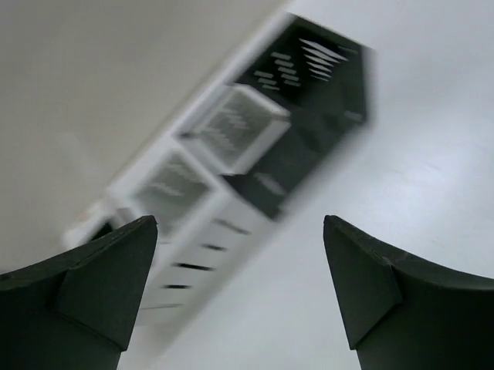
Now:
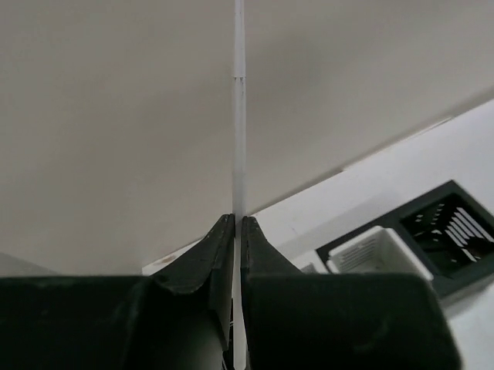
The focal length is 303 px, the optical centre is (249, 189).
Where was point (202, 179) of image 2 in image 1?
[36, 116]
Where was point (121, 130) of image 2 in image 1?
out of view
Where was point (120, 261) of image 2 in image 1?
[13, 241]
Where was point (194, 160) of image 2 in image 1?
[4, 94]
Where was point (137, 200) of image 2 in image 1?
out of view
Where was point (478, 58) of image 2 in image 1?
out of view
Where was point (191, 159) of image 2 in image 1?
out of view
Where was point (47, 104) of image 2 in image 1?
out of view
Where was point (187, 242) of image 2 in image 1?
[79, 195]
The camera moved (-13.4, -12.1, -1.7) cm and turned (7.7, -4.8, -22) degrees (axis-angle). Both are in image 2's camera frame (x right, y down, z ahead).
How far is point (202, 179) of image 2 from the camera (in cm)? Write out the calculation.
Match in image 1: (36, 116)
Lens distortion: small
With the camera's turn undone = (36, 116) rotated by (-7.7, 4.8, 22) degrees = (109, 96)
Shift in x = 109 − 202 = -93 px
Pixels from centre = 109 − 249 = -140 px
Depth = (focal length × move right − pixels from centre × move ahead) / shift = (303 × (-13.4) − (-140) × (-1.7)) / (-93) = (-4060.2 − 238) / (-93) = -4298.2 / (-93) = 46.2 cm
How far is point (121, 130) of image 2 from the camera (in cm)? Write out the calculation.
Match in image 1: out of view, so can't triangulate
Depth by eye ≈ 34.3 cm
